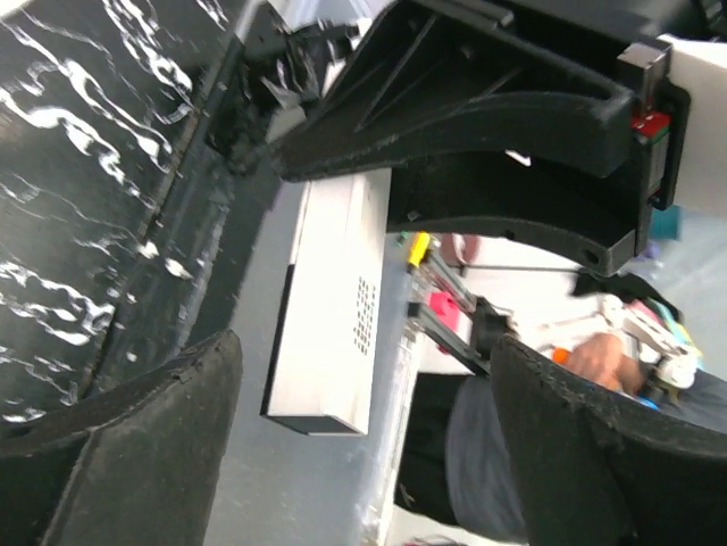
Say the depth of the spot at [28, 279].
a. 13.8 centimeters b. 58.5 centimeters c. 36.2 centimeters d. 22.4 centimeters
c
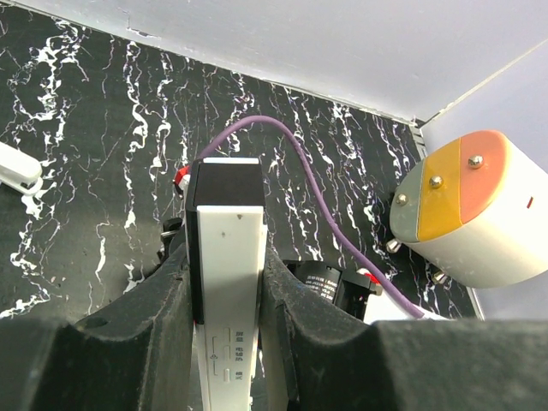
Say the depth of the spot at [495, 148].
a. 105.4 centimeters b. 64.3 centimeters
b
